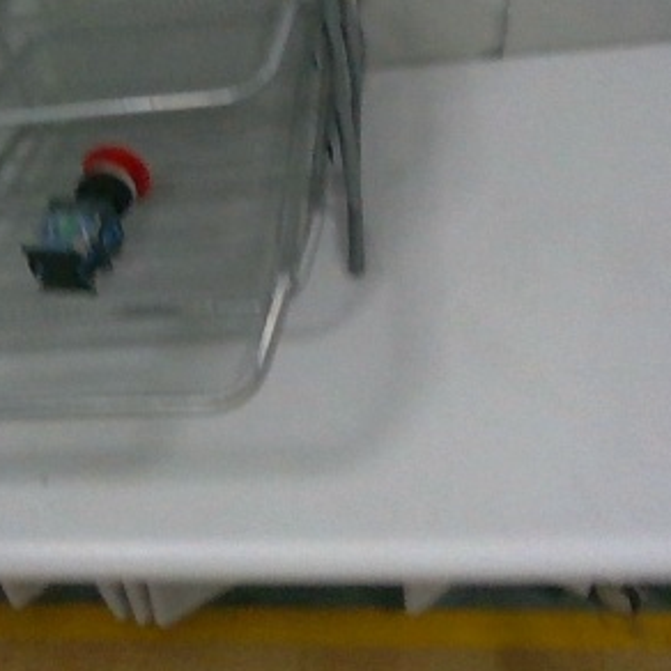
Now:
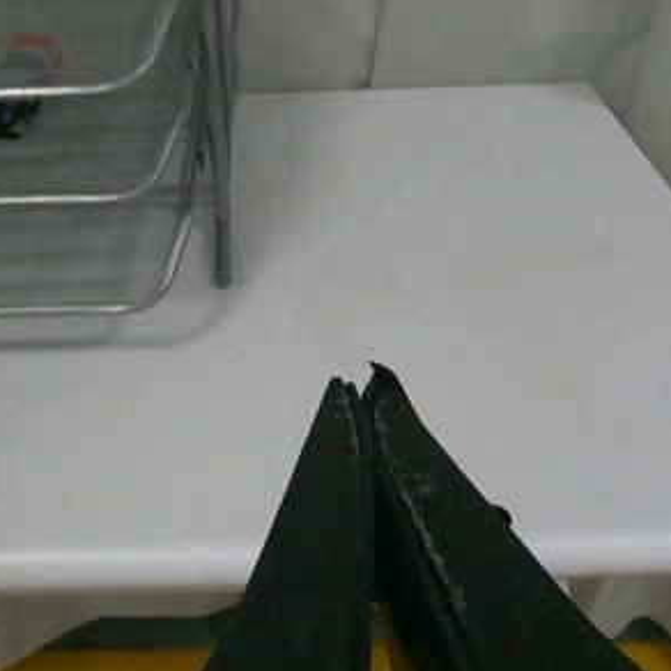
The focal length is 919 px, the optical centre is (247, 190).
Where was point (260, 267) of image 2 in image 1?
[395, 254]
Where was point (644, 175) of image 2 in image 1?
out of view
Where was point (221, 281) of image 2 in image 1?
[356, 270]
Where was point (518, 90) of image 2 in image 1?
[663, 50]
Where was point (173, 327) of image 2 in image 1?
[309, 318]
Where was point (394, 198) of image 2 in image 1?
[530, 175]
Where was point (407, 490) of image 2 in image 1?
on the gripper
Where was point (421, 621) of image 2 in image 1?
on the gripper
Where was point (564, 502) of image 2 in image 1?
out of view
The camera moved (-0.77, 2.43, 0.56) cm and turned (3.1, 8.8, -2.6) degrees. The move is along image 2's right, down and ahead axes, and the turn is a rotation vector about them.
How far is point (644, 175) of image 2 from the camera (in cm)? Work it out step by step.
Same point in image 1: out of view, so can't triangulate
Depth ≈ 65.9 cm
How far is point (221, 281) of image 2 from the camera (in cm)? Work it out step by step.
Same point in image 1: (356, 270)
Lens distortion: small
With the camera's turn undone = (356, 270) rotated by (-3.1, -8.8, 2.6) degrees = (210, 321)
Parallax in y = 321 − 281 = 40 px
Pixels from centre = 321 − 190 = 131 px
Depth = (focal length × move down − pixels from centre × move ahead) / parallax = (919 × 2.43 − 131 × 0.56) / 40 = (2233.17 − 73.36) / 40 = 2159.81 / 40 = 54.0 cm
